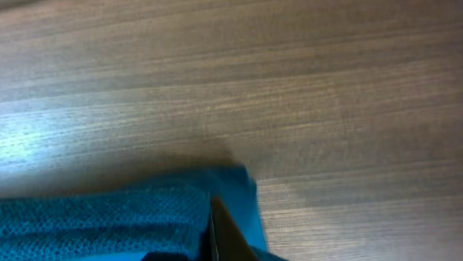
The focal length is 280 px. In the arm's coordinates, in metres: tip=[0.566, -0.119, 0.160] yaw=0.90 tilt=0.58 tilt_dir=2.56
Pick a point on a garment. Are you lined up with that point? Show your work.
Garment: at (136, 221)
Spot straight below the gripper: (211, 170)
Gap right in the image ≈ -0.013 m
Gap up in the image ≈ 0.002 m
Image right, in the arm's axes = (cos(yaw), sin(yaw)) = (cos(0.90), sin(0.90)) = (0.622, 0.783)
Image up, in the arm's axes = (-sin(yaw), cos(yaw)) = (-0.783, 0.622)
Move = gap right · image right + gap up · image up = -0.013 · (0.622, 0.783) + 0.002 · (-0.783, 0.622) = (-0.010, -0.009) m
New position = tip + move = (0.566, -0.119) + (-0.010, -0.009) = (0.556, -0.128) m
Length of the move = √((-0.010)² + (-0.009)²) = 0.013 m
Lined up (within 0.02 m)? 0.013 < 0.02, so yes
